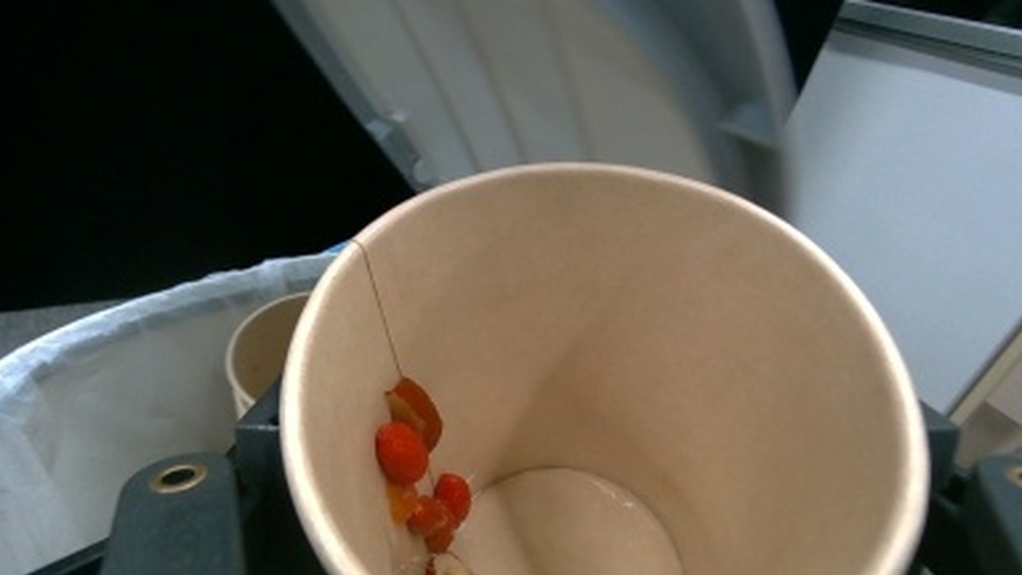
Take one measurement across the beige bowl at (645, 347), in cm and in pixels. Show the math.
Physical span: about 7.6 cm
Edges: (283, 401), (914, 401)
Span in pixels = 914 - 283 = 631 px
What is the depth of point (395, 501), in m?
0.098
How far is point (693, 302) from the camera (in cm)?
11.0
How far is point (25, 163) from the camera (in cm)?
77.7
